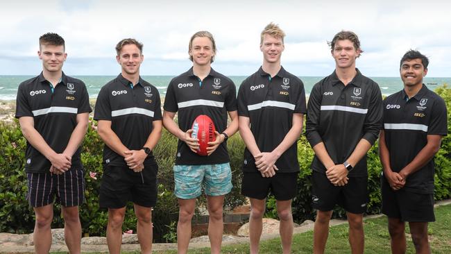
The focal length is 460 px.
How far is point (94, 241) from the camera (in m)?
6.10
